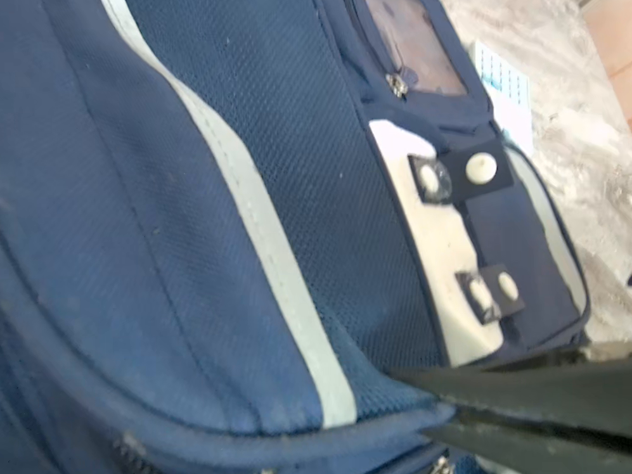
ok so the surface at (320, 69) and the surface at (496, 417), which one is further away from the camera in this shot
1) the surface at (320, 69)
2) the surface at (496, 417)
1

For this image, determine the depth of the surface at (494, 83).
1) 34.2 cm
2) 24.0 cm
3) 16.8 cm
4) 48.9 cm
4

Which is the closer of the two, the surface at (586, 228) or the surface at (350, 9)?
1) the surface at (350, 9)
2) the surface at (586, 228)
1

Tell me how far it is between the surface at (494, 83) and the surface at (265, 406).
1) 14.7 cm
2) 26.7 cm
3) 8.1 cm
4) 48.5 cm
4

